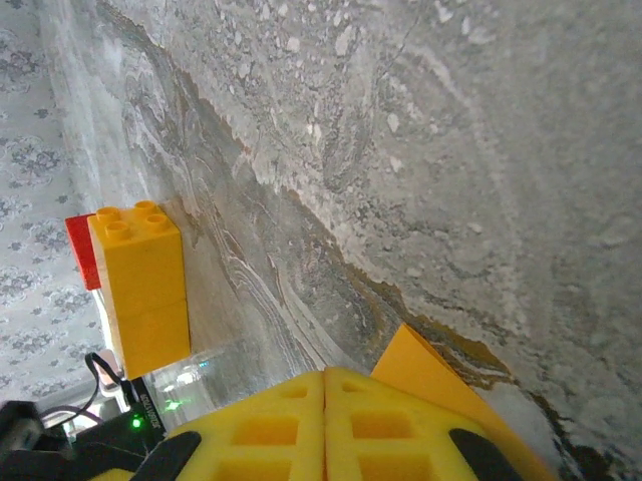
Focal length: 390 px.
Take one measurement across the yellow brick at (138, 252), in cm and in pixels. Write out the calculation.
Physical size: about 4.8 cm
Edge pixels: (130, 209), (149, 310)
Size in the image = sqrt((149 - 130)^2 + (310 - 209)^2) = 103 px
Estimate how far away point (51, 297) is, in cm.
58.2
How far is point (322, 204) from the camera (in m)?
0.086
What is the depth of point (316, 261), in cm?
9.3
